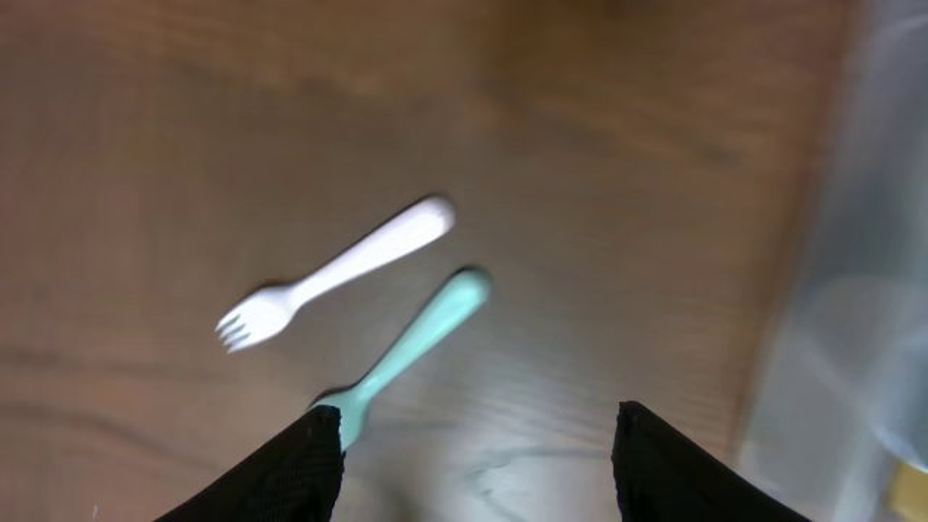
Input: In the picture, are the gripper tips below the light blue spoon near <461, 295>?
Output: yep
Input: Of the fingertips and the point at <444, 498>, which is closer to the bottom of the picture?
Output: the point at <444, 498>
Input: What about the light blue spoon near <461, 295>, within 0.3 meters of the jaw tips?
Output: yep
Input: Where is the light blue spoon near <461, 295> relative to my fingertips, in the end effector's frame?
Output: left 0.003 meters / down 0.063 meters / forward 0.163 meters
